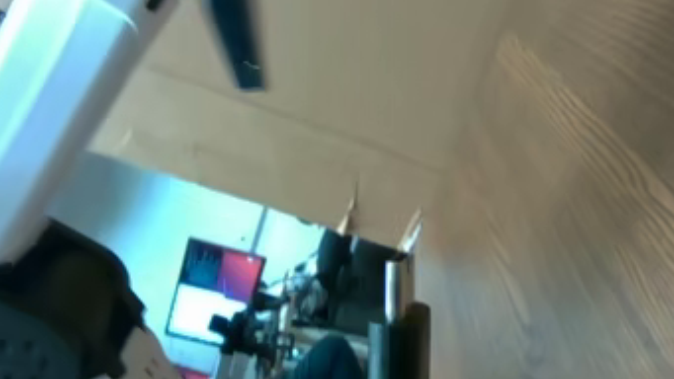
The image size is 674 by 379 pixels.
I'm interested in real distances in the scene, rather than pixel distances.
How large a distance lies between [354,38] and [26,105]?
61.2 centimetres

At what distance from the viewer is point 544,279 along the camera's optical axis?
49.1 cm

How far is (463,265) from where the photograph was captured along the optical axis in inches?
26.87

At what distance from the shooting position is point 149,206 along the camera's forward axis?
3846mm

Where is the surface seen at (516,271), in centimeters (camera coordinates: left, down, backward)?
(-15.8, 7.2, -54.5)

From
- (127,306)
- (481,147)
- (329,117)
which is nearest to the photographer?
(127,306)

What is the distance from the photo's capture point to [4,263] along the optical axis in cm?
36.1

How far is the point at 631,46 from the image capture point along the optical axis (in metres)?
0.477

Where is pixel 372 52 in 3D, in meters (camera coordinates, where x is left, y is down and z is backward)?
(-0.052, -0.189, -0.895)

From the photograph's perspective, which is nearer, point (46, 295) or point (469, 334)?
point (46, 295)

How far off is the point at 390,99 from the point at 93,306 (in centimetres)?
61.1

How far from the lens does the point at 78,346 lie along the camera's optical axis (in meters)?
0.363

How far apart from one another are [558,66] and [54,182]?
457 mm

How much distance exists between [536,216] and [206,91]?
0.549 meters

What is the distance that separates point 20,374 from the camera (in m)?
0.367

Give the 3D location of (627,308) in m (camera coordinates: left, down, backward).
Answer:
(-0.179, 0.074, -0.373)

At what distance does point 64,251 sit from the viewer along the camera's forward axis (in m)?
0.396

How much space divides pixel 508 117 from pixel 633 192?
11.62 inches

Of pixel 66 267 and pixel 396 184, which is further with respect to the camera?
pixel 396 184

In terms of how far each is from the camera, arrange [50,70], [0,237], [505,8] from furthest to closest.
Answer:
[505,8]
[0,237]
[50,70]

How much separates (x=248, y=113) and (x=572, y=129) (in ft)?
1.735

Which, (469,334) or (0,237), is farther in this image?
(469,334)

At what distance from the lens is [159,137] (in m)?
0.964
